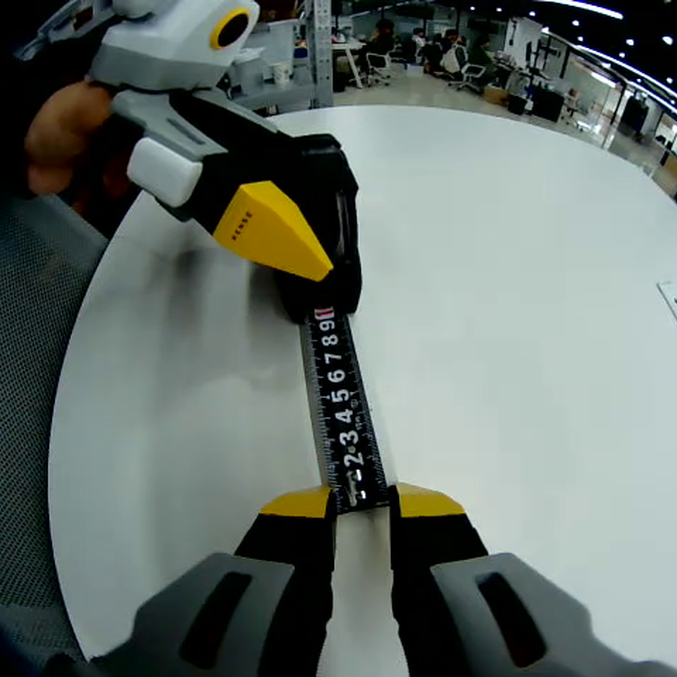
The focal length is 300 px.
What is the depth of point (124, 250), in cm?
21.7
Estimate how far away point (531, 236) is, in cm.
21.0
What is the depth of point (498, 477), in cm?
12.4
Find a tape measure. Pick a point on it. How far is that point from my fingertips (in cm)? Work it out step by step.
Where the fingertips would meet: at (360, 482), depth ≈ 12.5 cm
Tape measure: at (342, 416), depth ≈ 12.5 cm
Forward = object depth - fingertip depth = 12.5 - 12.5 = 0.0 cm
Right of the fingertips ≈ -0.8 cm
Down from the fingertips ≈ -3.2 cm
Straight-line distance = √(forward² + right² + down²) = √(0.0² + (-0.8)² + (-3.2)²) = 3.3 cm
